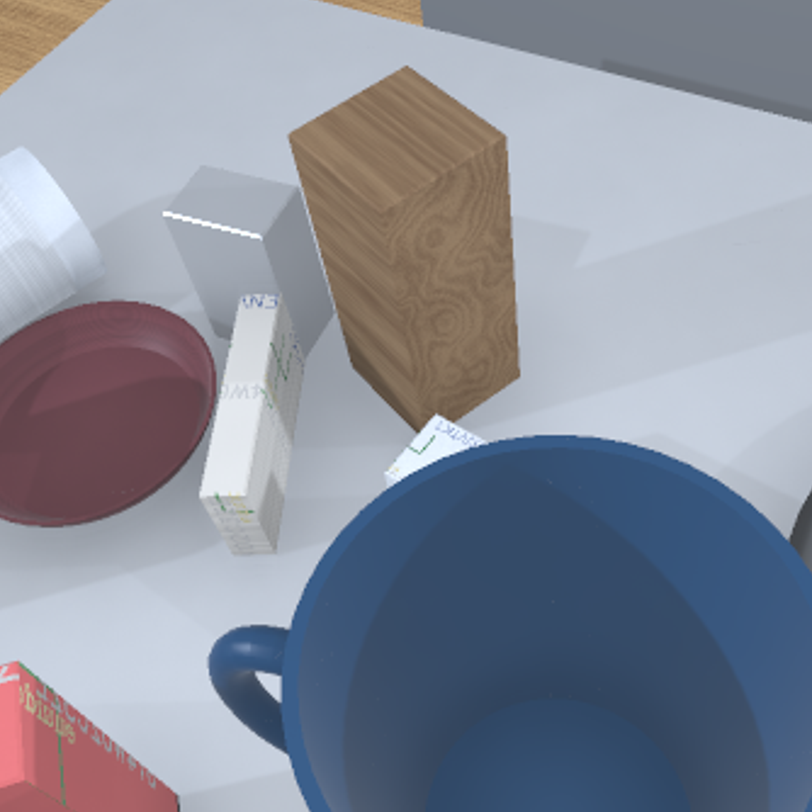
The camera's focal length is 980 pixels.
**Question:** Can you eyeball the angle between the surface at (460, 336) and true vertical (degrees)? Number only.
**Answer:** 0

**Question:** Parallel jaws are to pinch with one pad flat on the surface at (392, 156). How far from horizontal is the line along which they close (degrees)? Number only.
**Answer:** 90

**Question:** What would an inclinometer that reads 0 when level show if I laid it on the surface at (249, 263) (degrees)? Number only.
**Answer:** 90

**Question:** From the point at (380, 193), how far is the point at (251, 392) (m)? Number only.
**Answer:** 0.088

